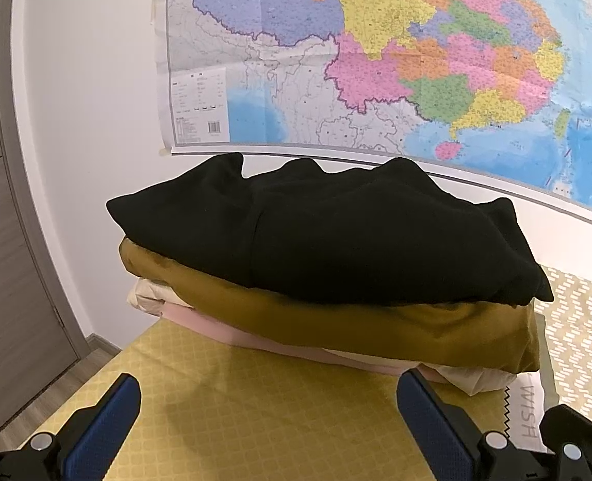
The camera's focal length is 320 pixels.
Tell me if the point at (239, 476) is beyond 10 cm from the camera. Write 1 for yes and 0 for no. 1
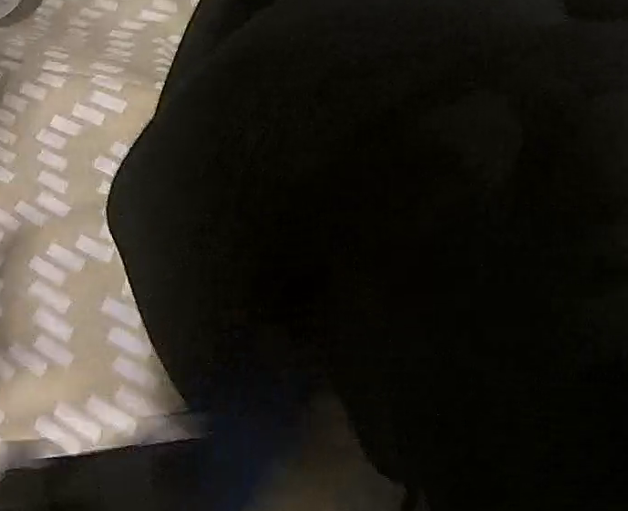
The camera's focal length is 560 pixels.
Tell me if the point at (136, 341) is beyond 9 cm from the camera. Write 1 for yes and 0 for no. 1
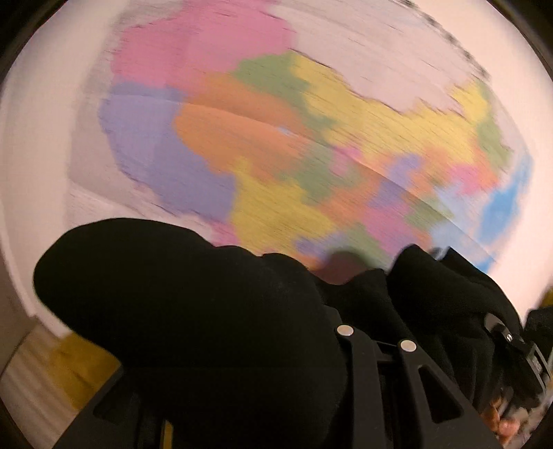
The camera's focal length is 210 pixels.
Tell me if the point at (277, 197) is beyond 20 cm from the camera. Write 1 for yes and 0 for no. 1
